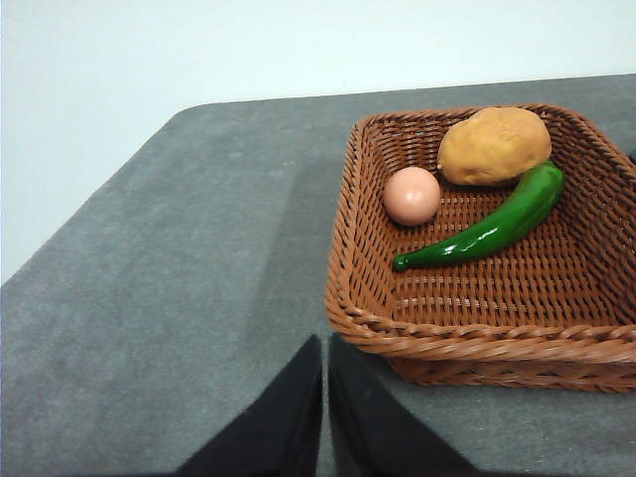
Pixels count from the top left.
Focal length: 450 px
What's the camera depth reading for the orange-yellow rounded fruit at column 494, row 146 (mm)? 352 millimetres
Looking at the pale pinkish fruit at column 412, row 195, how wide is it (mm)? 44 millimetres
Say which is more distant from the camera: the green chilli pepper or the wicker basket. the green chilli pepper
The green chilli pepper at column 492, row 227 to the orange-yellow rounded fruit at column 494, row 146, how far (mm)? 82 millimetres
